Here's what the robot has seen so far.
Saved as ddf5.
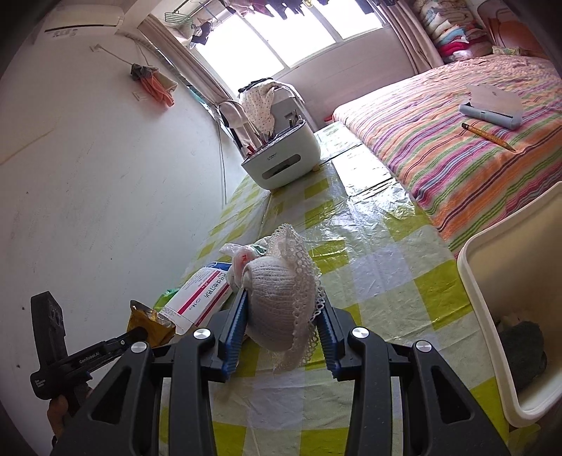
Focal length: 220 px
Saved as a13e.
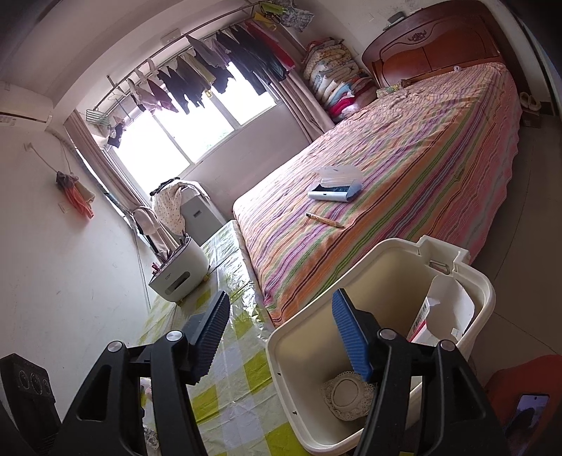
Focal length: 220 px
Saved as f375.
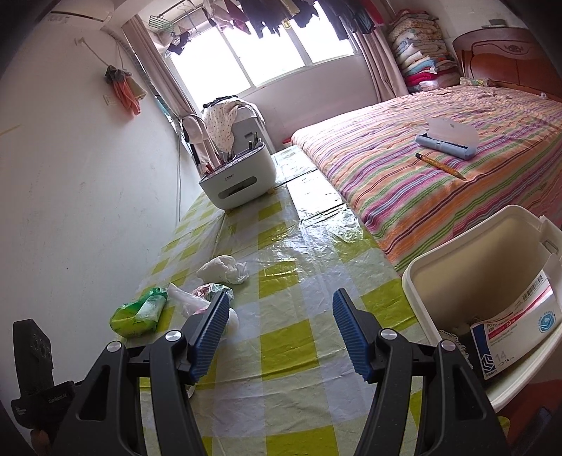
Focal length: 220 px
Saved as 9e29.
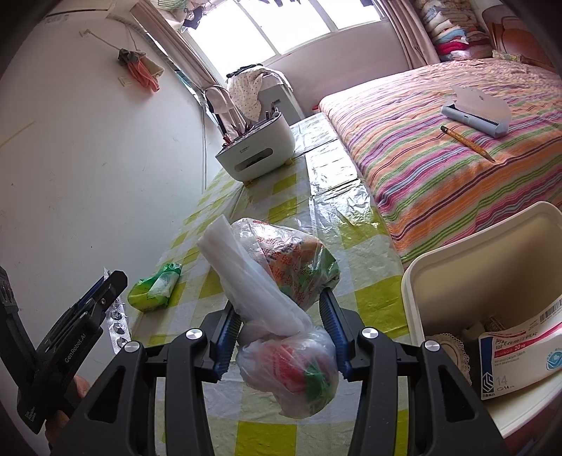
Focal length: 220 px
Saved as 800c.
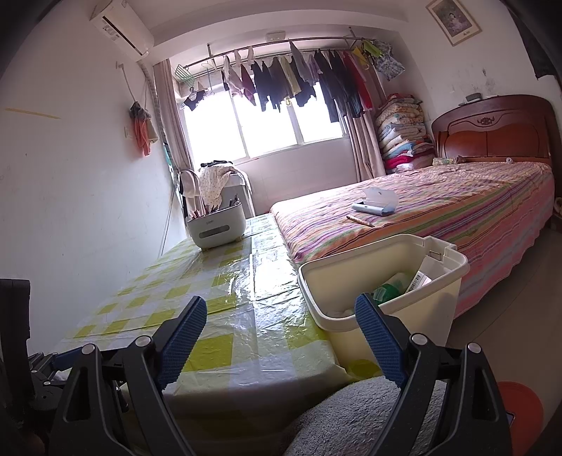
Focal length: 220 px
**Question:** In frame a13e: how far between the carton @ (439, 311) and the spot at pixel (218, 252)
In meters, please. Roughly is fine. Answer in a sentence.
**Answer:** Taking depth into account, the carton @ (439, 311) and the spot at pixel (218, 252) are 0.73 m apart.

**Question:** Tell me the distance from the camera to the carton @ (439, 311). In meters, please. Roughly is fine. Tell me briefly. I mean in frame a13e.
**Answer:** Measured from the camera, the carton @ (439, 311) is 0.16 m away.

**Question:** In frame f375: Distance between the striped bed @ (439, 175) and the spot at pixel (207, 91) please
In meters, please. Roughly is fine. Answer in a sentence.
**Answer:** The distance of the striped bed @ (439, 175) from the spot at pixel (207, 91) is about 2.77 m.

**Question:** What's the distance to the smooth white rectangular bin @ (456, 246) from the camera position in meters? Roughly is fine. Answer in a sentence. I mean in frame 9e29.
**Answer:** The distance from the camera to the smooth white rectangular bin @ (456, 246) comes out to 0.14 m.

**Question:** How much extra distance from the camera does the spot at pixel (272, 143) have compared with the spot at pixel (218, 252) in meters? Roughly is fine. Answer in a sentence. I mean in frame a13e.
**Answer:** The extra depth of the spot at pixel (272, 143) over the spot at pixel (218, 252) is 1.93 m.

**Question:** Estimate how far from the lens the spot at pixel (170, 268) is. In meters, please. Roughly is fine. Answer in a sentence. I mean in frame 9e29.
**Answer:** In camera coordinates, the spot at pixel (170, 268) has a depth of 0.38 m.

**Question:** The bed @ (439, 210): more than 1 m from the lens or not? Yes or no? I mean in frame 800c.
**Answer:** no

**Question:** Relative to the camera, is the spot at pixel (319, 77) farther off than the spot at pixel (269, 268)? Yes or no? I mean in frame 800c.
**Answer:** yes

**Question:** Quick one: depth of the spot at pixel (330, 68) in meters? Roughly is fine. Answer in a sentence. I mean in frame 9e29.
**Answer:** The distance between the lens and the spot at pixel (330, 68) is 1.89 m.

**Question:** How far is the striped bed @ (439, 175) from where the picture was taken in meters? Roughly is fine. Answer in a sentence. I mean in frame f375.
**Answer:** The distance from the camera to the striped bed @ (439, 175) is 0.27 m.

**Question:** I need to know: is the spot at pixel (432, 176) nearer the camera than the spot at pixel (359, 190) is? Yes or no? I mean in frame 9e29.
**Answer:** yes

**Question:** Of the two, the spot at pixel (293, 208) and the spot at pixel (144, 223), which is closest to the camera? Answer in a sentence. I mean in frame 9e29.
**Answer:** In the depth comparison of the spot at pixel (293, 208) and the spot at pixel (144, 223), the closer one is the spot at pixel (293, 208).

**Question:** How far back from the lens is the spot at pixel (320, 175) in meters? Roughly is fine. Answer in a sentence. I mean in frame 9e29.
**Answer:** The distance between the lens and the spot at pixel (320, 175) is 0.39 m.

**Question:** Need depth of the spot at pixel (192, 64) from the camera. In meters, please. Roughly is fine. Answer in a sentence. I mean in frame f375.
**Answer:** Relative to the camera, the spot at pixel (192, 64) sits at a depth of 1.87 m.

